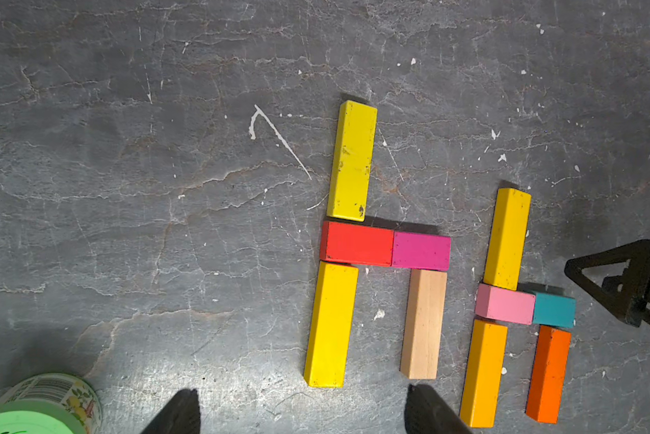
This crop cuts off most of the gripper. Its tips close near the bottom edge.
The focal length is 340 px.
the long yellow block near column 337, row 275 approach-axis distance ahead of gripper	0.161 m.
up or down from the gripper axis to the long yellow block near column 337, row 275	Down.
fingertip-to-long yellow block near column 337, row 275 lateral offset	Right 0.027 m.
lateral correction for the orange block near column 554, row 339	Right.
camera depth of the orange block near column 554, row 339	0.351 m.
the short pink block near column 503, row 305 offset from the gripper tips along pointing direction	0.195 m.
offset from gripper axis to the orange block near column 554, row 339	Right 0.258 m, down 0.175 m.
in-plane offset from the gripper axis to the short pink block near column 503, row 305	Right 0.192 m, down 0.129 m.
